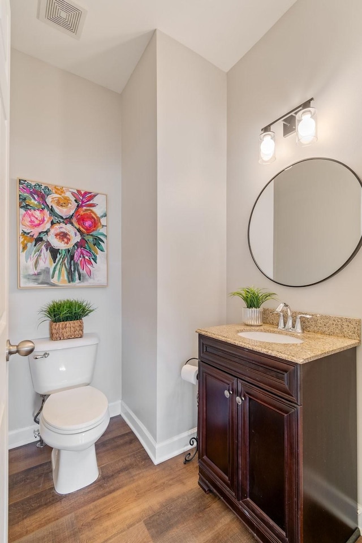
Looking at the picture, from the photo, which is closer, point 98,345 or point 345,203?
point 345,203

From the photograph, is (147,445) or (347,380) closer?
(347,380)

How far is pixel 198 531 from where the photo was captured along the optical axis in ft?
4.07

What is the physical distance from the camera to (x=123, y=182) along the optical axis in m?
2.27

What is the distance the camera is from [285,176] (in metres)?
1.60

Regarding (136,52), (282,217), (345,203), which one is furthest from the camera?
(136,52)

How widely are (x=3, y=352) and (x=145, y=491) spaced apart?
1260 mm

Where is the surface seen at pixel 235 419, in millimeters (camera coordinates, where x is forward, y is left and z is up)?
(1258, -263, -716)

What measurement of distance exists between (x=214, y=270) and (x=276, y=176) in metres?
0.77

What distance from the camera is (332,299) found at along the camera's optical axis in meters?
1.36

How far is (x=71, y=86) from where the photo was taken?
6.94ft

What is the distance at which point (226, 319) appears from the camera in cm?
205

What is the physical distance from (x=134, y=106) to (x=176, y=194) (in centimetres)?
91

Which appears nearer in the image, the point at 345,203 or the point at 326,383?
the point at 326,383

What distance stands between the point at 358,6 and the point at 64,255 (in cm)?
225

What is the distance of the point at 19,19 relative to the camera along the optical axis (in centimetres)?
167

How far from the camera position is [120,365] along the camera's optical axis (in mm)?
2307

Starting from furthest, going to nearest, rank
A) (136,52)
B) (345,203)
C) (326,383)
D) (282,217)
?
(136,52), (282,217), (345,203), (326,383)

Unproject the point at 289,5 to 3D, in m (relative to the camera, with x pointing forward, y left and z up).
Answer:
(1.58, -0.66, 1.61)

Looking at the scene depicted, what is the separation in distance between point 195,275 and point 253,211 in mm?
604

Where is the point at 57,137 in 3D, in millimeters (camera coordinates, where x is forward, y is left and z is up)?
(2035, 964, 1044)

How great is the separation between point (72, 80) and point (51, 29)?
38 cm

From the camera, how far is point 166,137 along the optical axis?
1.74m
